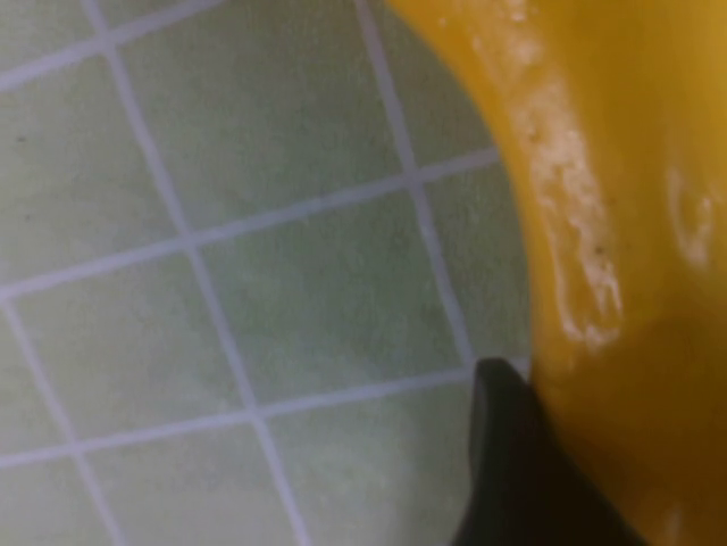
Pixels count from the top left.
How far does the surface at column 97, row 211 sit from the surface at column 182, row 138?
A) 1.6 in
B) 1.1 in
Answer:
B
Please tell me the depth of the surface at column 97, row 211 as seen from the camera.
A) 9.9 in
B) 6.0 in
Answer:
B
Distance between the surface at column 46, row 246 and the surface at column 402, row 139 please
A) 3.3 in
B) 2.1 in
C) 5.3 in
D) 8.4 in
Answer:
A
is the surface at column 610, row 377 more distant from the lens than the surface at column 46, row 246
A) Yes
B) No
Answer:
B
What depth would a depth sensor at the camera report for the surface at column 402, row 139?
A) 5.2 in
B) 7.8 in
C) 11.5 in
D) 3.5 in
Answer:
A
